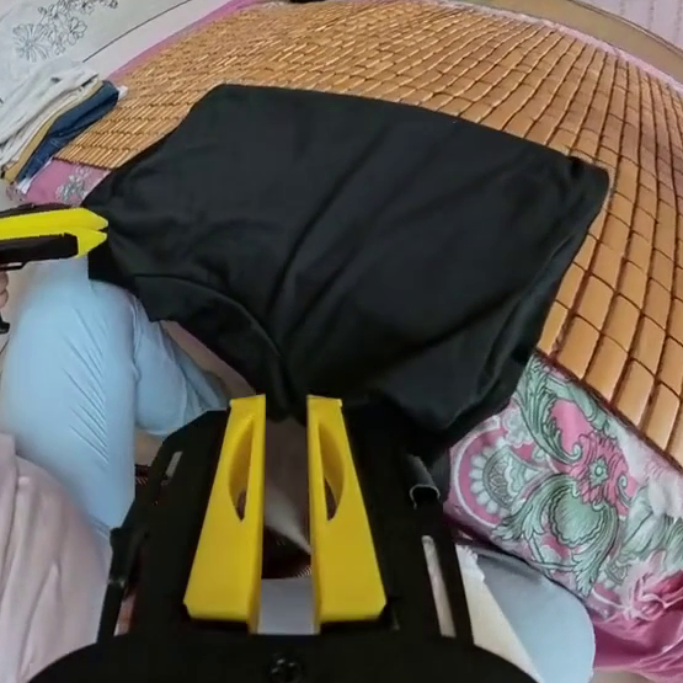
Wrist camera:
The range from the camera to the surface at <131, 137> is 20.3 inches.
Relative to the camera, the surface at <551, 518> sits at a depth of 8.0 inches.
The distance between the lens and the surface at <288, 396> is 10.7 inches.
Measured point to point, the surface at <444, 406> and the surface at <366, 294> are 4.1 inches apart.
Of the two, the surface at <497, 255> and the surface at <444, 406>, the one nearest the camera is the surface at <444, 406>.
